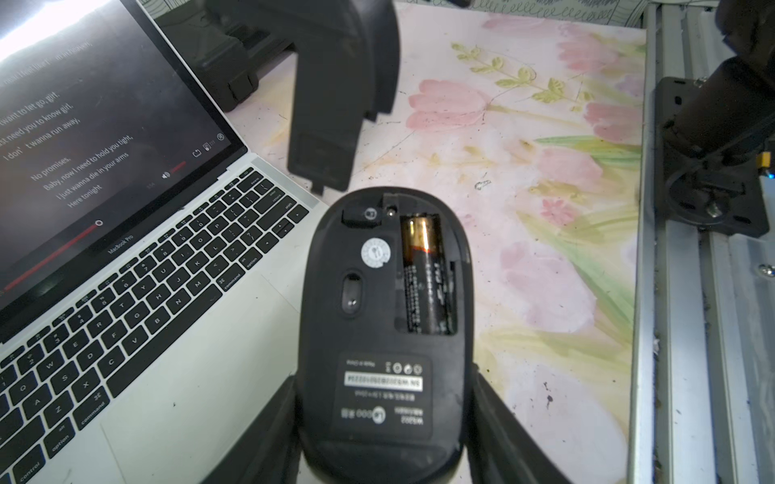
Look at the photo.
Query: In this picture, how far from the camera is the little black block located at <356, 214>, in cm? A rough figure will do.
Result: 10 centimetres.
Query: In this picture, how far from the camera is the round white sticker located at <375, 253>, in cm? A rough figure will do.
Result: 9 centimetres.
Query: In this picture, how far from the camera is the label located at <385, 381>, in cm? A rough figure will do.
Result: 8 centimetres.
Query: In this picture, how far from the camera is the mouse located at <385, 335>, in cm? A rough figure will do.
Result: 8 centimetres.
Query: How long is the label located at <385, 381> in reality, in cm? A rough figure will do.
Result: 3 centimetres.
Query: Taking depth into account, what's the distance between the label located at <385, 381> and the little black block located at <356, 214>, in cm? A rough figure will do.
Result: 5 centimetres.
